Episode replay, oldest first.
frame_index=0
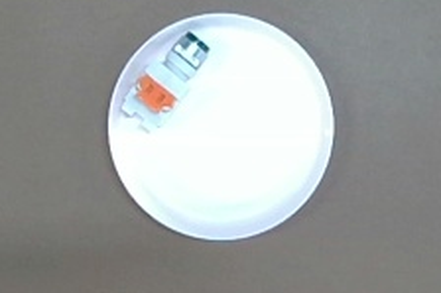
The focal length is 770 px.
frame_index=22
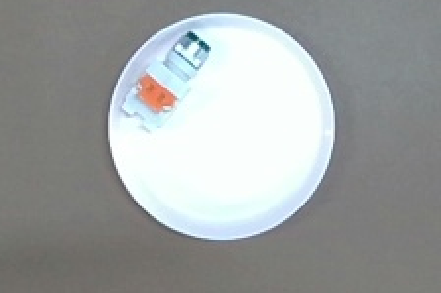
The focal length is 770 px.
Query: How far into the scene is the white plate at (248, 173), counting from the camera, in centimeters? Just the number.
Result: 64.1
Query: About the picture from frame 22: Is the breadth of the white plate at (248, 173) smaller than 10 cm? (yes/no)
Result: no
